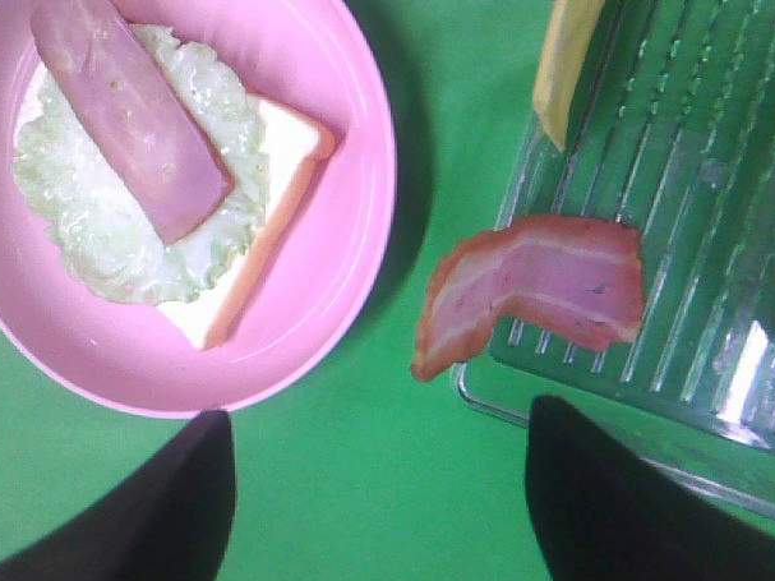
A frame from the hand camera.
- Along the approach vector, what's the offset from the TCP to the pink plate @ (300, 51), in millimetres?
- 182 millimetres
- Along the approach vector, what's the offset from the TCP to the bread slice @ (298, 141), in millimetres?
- 156 millimetres
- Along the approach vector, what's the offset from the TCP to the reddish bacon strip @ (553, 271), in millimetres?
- 129 millimetres
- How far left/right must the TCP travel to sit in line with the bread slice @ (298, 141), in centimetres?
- left by 2.6 centimetres
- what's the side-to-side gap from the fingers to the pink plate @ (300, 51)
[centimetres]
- left by 2.5 centimetres
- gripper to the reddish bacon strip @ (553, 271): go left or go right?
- right
